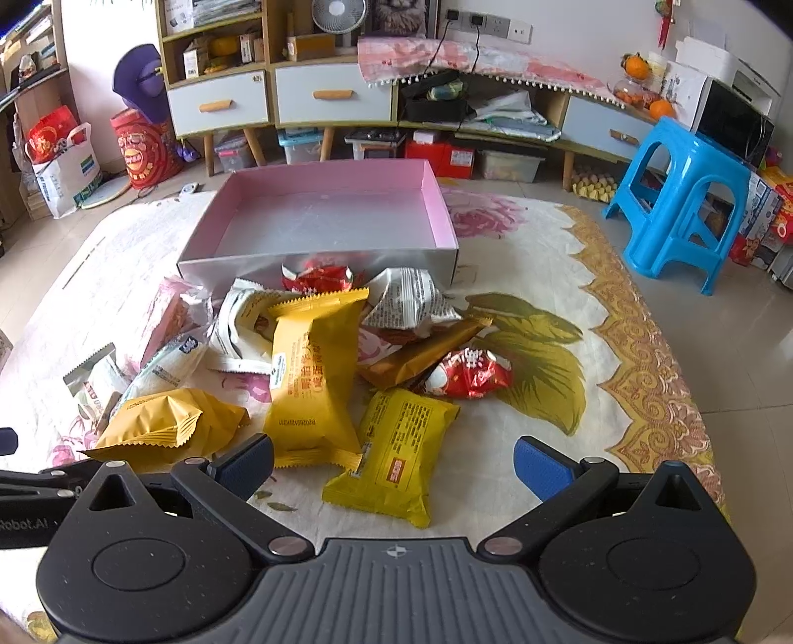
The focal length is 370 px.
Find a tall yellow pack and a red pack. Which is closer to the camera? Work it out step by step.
Tall yellow pack: pixel (311, 376), depth: about 20.8 cm
Red pack: pixel (469, 372), depth: about 24.2 cm
Depths: 20.8 < 24.2
Closer: tall yellow pack
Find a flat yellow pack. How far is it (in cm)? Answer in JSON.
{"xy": [396, 454], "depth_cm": 20.8}
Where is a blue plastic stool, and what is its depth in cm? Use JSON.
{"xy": [689, 197], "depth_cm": 70.2}
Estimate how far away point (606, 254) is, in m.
0.395
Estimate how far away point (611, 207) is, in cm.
104.3
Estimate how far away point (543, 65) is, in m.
0.833
